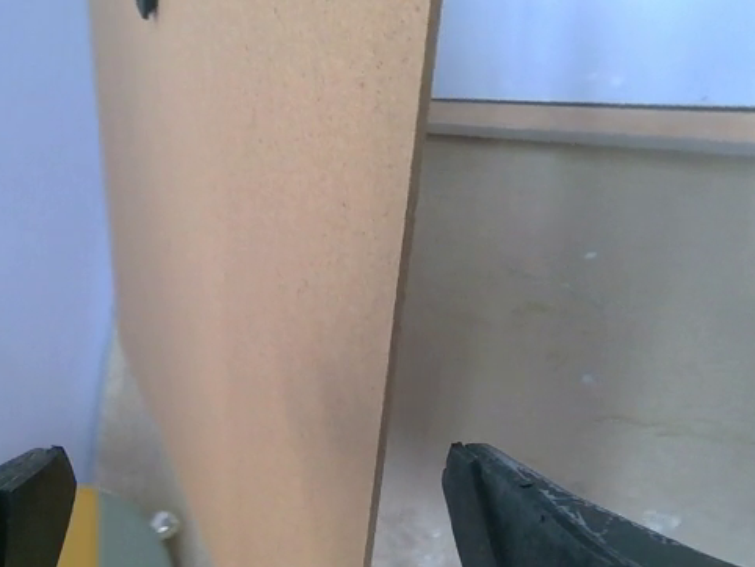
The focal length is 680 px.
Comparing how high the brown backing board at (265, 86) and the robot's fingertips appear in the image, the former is higher.
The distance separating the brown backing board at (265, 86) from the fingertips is 11 centimetres.
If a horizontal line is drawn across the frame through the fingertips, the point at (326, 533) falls below it.
